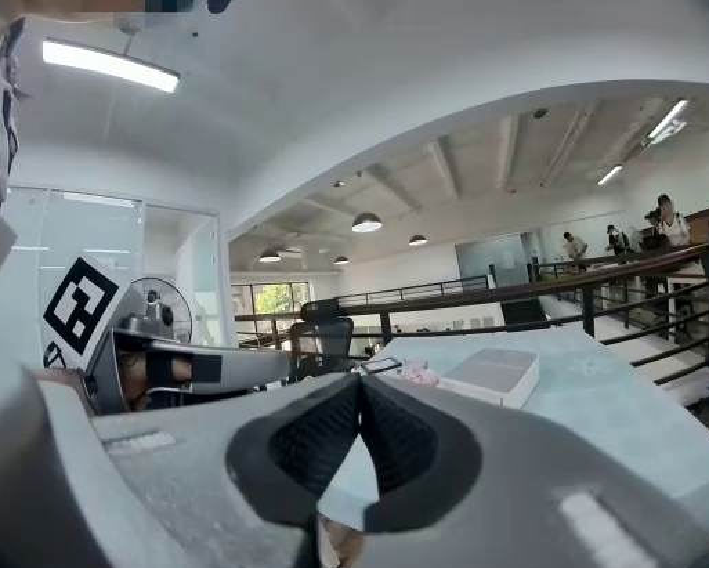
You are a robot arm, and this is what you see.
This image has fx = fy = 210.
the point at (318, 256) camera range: 661.7cm
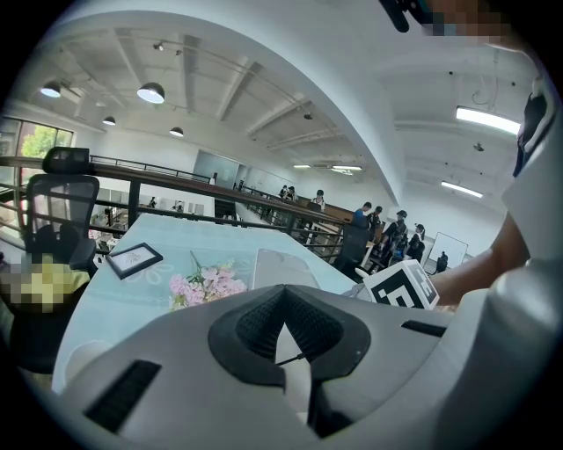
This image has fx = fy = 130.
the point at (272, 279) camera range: 34.7cm
